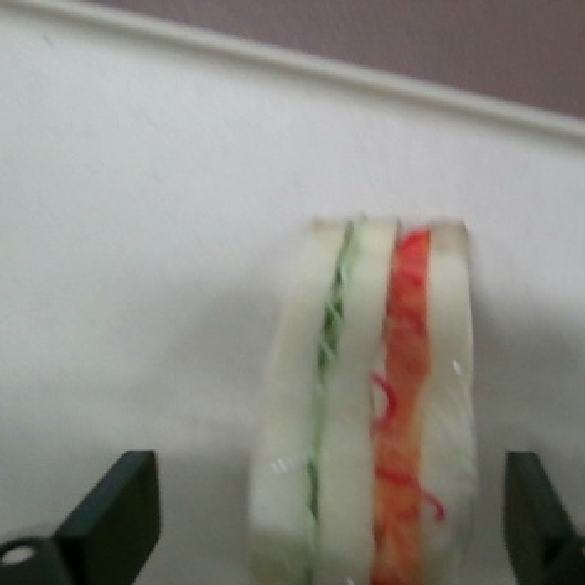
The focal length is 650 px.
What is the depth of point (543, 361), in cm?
20.6
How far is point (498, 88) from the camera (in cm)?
19.7
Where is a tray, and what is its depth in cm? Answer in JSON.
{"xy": [62, 217], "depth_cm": 19.6}
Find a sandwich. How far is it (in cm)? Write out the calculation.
Location: (366, 434)
Edges: (257, 432), (475, 441)
Span in the image = √((475 - 257)² + (441 - 432)²) = 218 px
True span ≈ 5.0 cm
Depth = focal length × true span / span in the image = 650 × 5.0 / 218 = 14.9 cm
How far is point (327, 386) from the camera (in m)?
0.154
